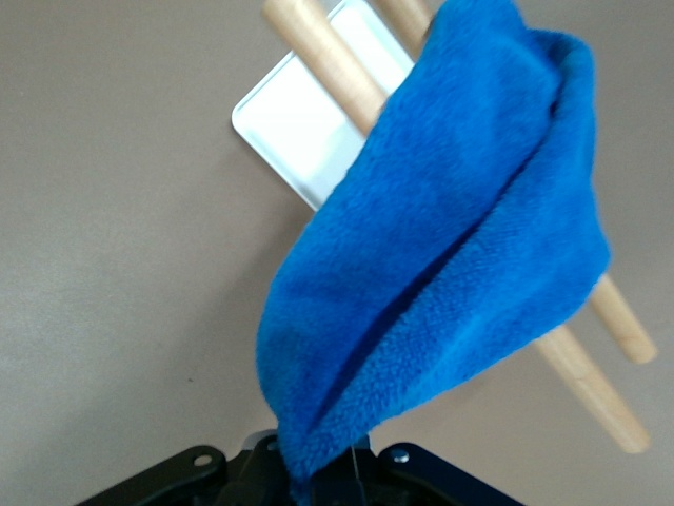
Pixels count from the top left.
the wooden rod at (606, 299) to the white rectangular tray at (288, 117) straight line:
20.0 cm
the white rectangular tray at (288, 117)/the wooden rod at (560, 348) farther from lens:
The white rectangular tray
